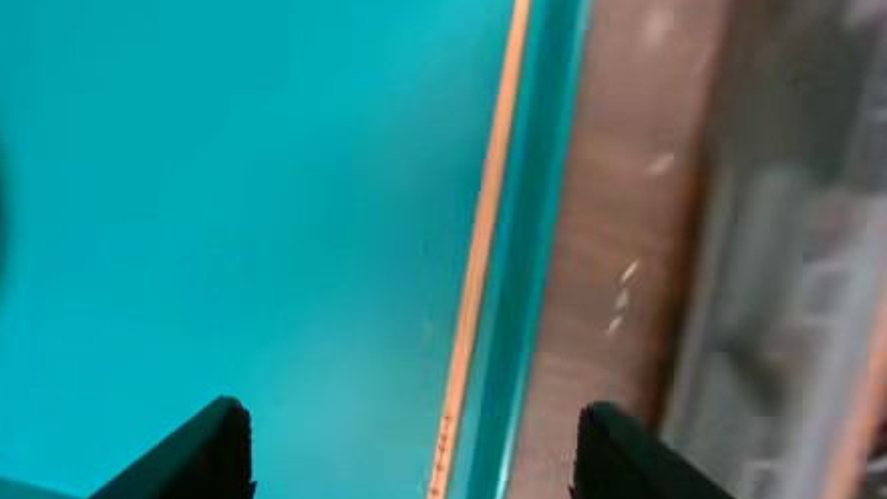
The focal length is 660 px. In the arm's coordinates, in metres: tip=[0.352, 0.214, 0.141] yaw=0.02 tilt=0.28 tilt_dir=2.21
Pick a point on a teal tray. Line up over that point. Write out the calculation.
Teal tray: at (200, 15)
Going straight down, the gripper lands at: (479, 212)
Error right in the image ≈ -0.107 m
Error up in the image ≈ 0.070 m
Image right, in the arm's axes = (cos(yaw), sin(yaw)) = (cos(0.02), sin(0.02)) = (1.000, 0.020)
Image up, in the arm's axes = (-sin(yaw), cos(yaw)) = (-0.020, 1.000)
Move = error right * image right + error up * image up = -0.107 * (1.000, 0.020) + 0.070 * (-0.020, 1.000) = (-0.108, 0.068) m
New position = tip + move = (0.352, 0.214) + (-0.108, 0.068) = (0.244, 0.282) m
Length of the move = sqrt((-0.108)^2 + 0.068^2) = 0.128 m
Lined up to begin with (within 0.02 m)? 0.128 >= 0.02, so no
